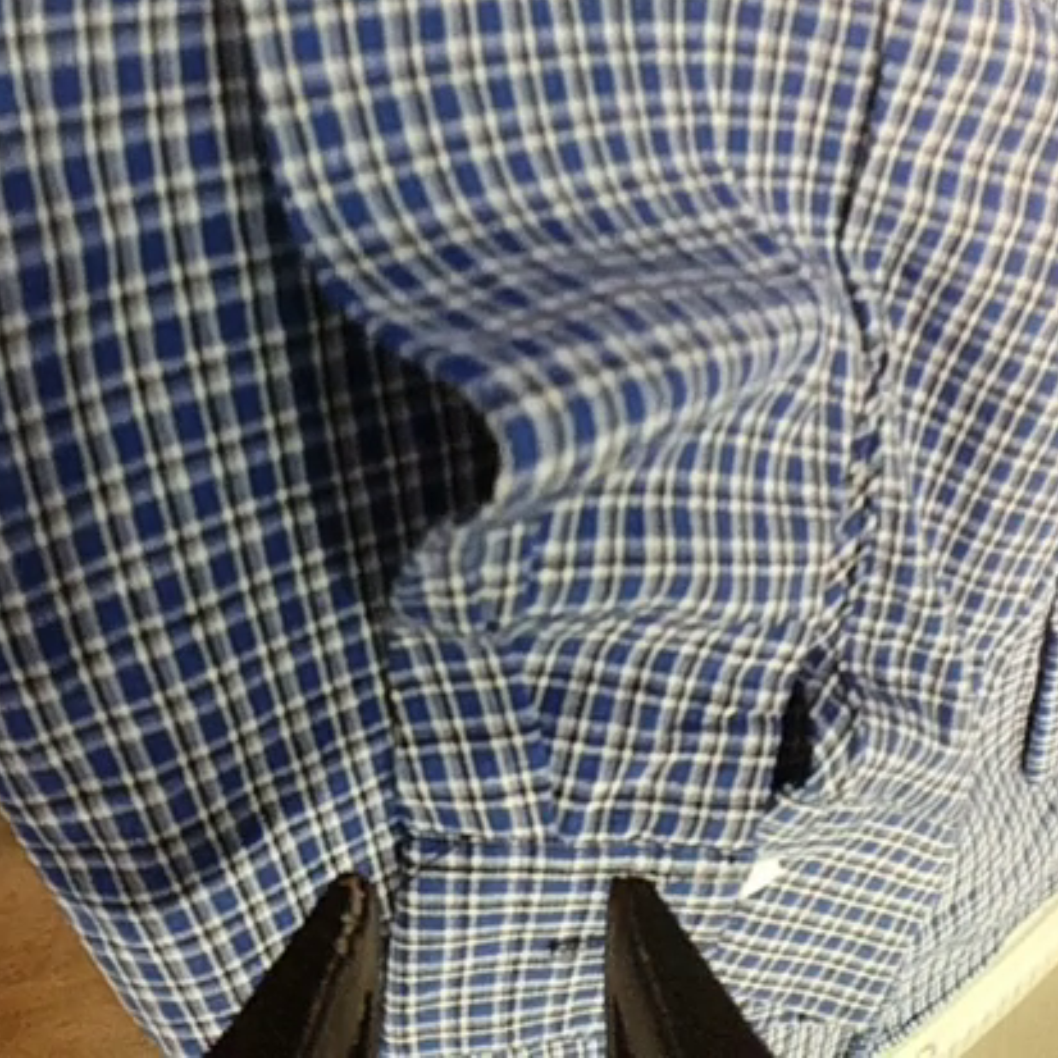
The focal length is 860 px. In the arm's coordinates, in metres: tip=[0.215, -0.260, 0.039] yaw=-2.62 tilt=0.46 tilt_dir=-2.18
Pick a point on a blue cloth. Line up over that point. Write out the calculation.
Blue cloth: at (539, 365)
Spot straight below the gripper: (421, 811)
Error right in the picture ≈ 0.005 m
Error up in the picture ≈ 0.064 m
Picture right, in the arm's axes = (cos(yaw), sin(yaw)) = (cos(-2.62), sin(-2.62)) = (-0.867, -0.498)
Picture up, in the arm's axes = (-sin(yaw), cos(yaw)) = (0.498, -0.867)
Move = error right * picture right + error up * picture up = 0.005 * (-0.867, -0.498) + 0.064 * (0.498, -0.867) = (0.028, -0.058) m
Goal = tip + move = (0.215, -0.260) + (0.028, -0.058) = (0.243, -0.318) m
Length of the move = sqrt(0.028^2 + (-0.058)^2) = 0.064 m
Lined up already (within 0.02 m)? 0.064 >= 0.02, so no
